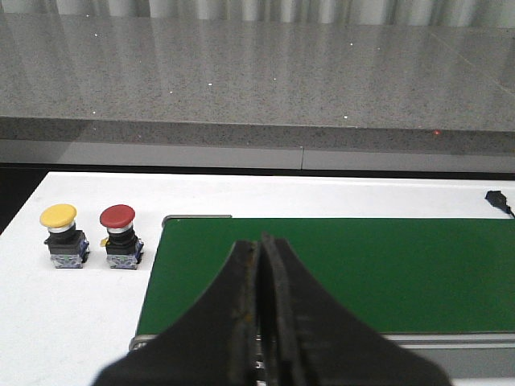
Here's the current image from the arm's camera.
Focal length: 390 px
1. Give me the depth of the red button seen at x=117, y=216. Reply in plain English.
The camera is separated from the red button seen at x=117, y=216 by 45.0 cm.
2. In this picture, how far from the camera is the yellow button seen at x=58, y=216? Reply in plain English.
The camera is separated from the yellow button seen at x=58, y=216 by 44.7 cm.
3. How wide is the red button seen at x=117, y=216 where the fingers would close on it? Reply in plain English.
The width across the red button seen at x=117, y=216 works out to 3.7 cm.
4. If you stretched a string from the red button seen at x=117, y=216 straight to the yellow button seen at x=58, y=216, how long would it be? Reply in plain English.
The Euclidean distance from the red button seen at x=117, y=216 to the yellow button seen at x=58, y=216 measures 6.5 cm.
